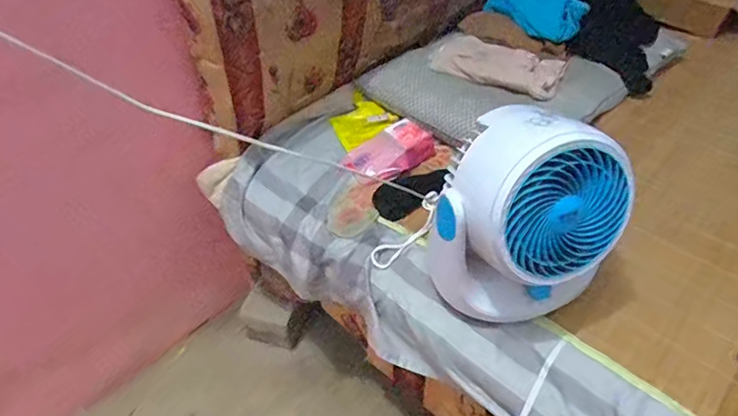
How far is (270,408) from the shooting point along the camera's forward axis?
3.115ft

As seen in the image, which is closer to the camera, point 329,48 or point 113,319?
point 329,48

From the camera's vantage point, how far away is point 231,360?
1.003 m

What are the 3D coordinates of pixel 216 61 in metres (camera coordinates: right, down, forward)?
(-0.235, -0.226, 0.766)

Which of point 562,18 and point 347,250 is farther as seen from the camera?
point 562,18

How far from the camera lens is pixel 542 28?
117.1 centimetres

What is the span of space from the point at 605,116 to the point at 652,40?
0.190 m

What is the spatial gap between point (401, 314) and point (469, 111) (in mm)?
455

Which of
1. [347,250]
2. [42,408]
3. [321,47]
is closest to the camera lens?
[347,250]

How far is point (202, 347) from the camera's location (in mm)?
1013

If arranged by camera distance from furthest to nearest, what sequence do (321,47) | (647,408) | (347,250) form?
1. (321,47)
2. (347,250)
3. (647,408)

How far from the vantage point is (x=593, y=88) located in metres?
1.027

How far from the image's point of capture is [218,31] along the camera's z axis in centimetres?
73.2

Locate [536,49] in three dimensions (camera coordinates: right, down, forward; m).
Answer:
(0.349, -0.330, 1.033)

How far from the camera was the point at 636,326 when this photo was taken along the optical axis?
26.17 inches

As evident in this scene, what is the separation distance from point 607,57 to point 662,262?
0.537 metres

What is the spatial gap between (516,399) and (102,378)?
3.018 ft

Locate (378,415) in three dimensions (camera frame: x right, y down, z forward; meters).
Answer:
(0.018, 0.398, 0.949)

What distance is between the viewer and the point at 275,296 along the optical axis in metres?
1.082

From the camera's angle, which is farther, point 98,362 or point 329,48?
point 98,362

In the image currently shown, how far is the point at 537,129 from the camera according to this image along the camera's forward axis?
54.6 cm

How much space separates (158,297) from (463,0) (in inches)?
37.45

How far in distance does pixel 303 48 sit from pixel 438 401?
2.058 feet
